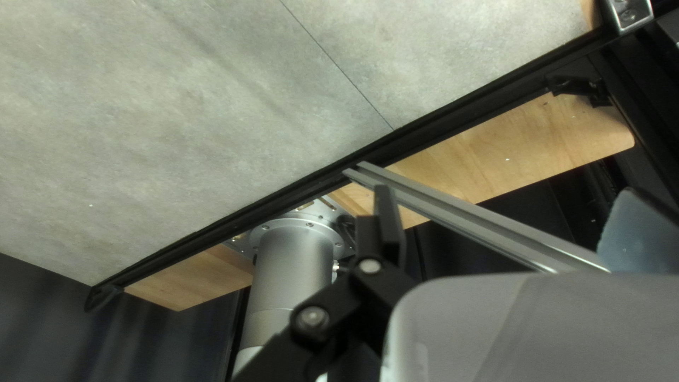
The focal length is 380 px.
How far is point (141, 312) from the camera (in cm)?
80.2
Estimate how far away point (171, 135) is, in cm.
37.3
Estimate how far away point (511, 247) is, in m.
0.230
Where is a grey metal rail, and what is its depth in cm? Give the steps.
Location: (466, 212)
Endpoints: (470, 238), (482, 207)
Size in pixels = √((482 - 470)² + (238 - 207)²) = 33 px
Physical size ≈ 2.2 cm
Distance from the camera = focal length × physical size / size in pixels = 380 × 2.2 / 33 = 25.3 cm
